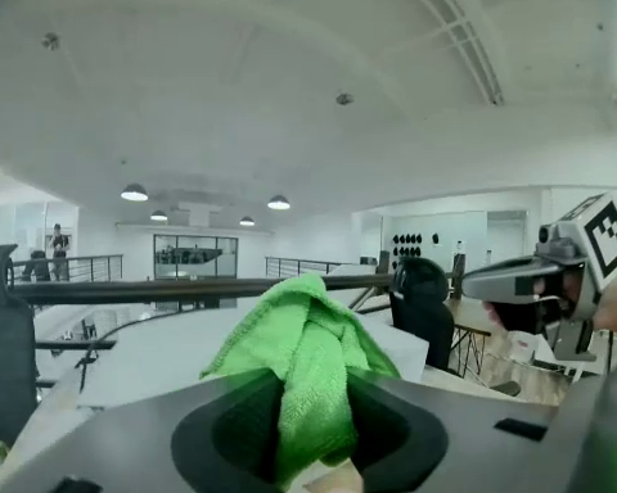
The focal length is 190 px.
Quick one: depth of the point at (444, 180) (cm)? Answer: 263.8cm
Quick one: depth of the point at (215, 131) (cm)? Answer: 344.4cm
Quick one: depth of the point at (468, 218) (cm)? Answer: 378.3cm
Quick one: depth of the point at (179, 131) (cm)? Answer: 321.8cm
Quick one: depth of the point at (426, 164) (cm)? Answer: 284.8cm
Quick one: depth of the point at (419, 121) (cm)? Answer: 286.4cm
